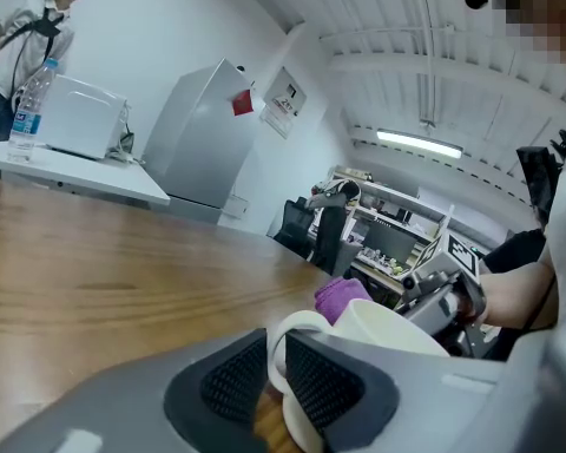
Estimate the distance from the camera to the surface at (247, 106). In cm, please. 108.6 cm.
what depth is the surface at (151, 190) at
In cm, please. 44.8 cm.
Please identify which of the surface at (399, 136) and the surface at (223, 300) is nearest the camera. The surface at (223, 300).
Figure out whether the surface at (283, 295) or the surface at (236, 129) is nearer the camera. The surface at (283, 295).
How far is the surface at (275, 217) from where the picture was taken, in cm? 246.8 cm.
